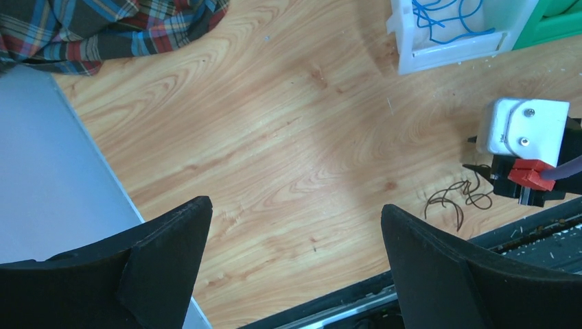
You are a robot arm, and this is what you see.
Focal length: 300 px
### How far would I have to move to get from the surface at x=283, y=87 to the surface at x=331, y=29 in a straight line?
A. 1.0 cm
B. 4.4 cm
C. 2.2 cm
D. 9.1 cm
D

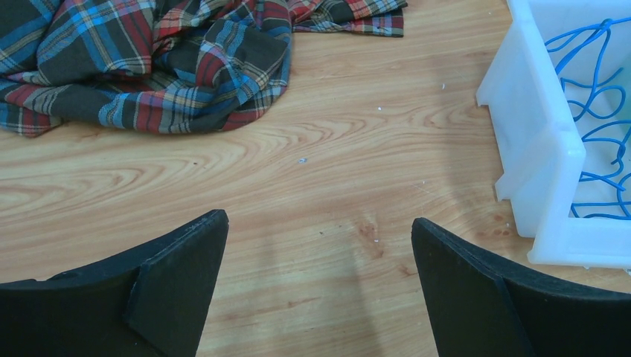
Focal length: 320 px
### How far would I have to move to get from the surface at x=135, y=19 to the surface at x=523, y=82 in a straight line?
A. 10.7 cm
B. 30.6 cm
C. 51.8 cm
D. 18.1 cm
B

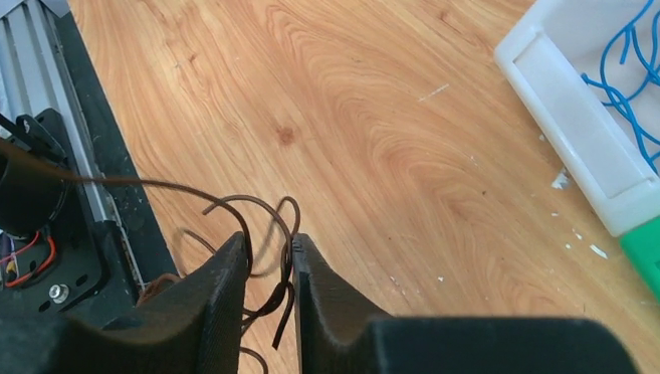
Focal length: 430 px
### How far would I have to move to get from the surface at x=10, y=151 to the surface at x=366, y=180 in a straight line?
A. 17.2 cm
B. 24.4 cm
B

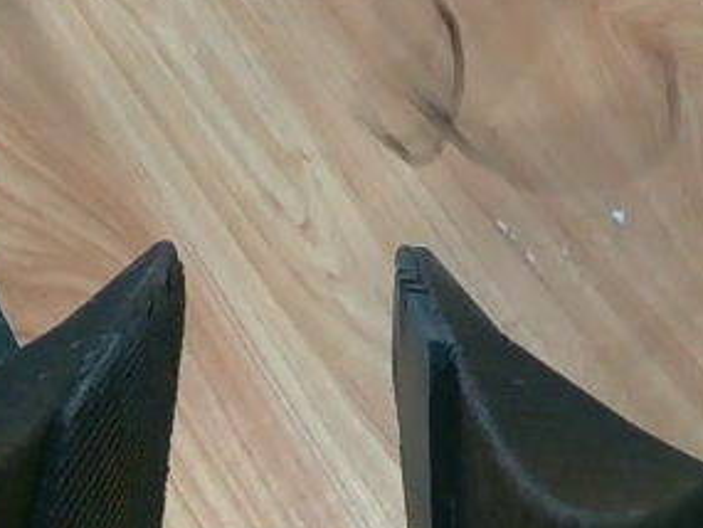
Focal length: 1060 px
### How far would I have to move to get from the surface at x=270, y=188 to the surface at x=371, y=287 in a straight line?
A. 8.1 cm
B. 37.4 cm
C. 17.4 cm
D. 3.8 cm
D

